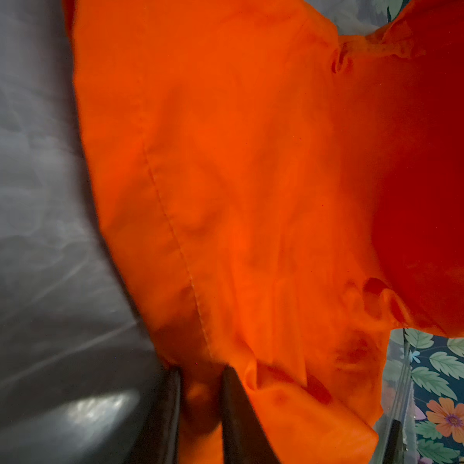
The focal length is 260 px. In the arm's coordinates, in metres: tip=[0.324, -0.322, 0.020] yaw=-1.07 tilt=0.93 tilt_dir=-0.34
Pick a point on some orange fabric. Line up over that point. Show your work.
Orange fabric: at (316, 171)
Going straight down, the gripper lands at: (199, 384)
Gap right in the picture ≈ 0.107 m
Gap up in the picture ≈ 0.099 m
Picture right, in the arm's axes = (cos(yaw), sin(yaw)) = (cos(-1.07), sin(-1.07)) = (0.480, -0.877)
Picture up, in the arm's axes = (-sin(yaw), cos(yaw)) = (0.877, 0.480)
Move = gap right · picture right + gap up · picture up = 0.107 · (0.480, -0.877) + 0.099 · (0.877, 0.480) = (0.138, -0.046) m
Goal = tip + move = (0.324, -0.322) + (0.138, -0.046) = (0.462, -0.368) m
Distance to move = √(0.138² + (-0.046)²) = 0.145 m
Lined up already (within 0.02 m)? 0.145 ≥ 0.02, so no
